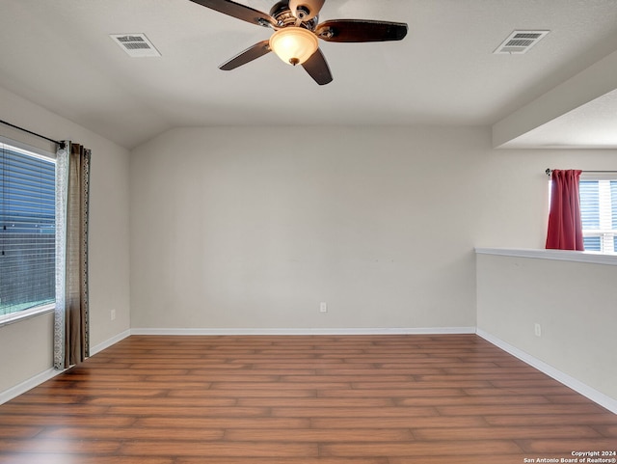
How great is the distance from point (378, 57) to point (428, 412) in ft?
8.80

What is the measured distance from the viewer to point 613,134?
3.65 metres

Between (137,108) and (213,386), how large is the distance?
2863 mm

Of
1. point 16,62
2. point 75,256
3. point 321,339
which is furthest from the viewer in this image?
point 321,339

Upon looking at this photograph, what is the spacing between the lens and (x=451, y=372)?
3016mm

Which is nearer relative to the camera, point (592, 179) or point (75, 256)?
point (75, 256)

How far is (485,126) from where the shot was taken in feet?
14.0

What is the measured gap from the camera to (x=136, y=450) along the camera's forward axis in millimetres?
1941

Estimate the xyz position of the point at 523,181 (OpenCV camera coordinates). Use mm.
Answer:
(2742, -641, 4234)

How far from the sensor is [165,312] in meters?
4.21

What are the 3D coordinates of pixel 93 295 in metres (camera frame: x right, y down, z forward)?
(-2.32, 0.69, 3.58)

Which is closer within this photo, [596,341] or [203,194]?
[596,341]

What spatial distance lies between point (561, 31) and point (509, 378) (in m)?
2.71

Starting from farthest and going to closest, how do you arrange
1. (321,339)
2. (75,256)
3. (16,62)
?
(321,339), (75,256), (16,62)

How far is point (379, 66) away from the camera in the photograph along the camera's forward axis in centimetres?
275

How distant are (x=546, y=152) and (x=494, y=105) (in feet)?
4.19

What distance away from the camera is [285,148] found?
4.24 m

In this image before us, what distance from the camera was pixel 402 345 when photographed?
12.3 ft

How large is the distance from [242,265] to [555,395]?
3.33 m

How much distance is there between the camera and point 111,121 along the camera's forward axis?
350 centimetres

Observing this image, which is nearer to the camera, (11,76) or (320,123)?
(11,76)

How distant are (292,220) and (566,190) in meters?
3.44

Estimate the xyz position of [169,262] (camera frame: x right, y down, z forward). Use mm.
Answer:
(-1776, 393, 4223)
